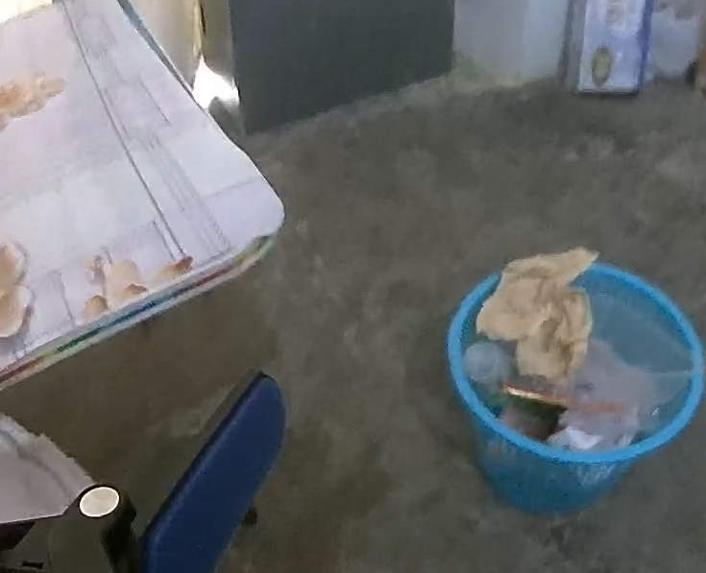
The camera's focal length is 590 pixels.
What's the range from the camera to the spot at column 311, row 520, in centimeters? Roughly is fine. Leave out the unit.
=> 67
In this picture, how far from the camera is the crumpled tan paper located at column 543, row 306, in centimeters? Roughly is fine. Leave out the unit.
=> 55
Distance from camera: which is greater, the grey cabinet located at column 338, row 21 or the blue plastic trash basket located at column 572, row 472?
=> grey cabinet
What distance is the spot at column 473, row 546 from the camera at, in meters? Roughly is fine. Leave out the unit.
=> 0.62
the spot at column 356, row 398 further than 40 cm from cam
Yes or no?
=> yes
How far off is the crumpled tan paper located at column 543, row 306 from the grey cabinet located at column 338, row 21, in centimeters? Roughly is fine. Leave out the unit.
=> 87
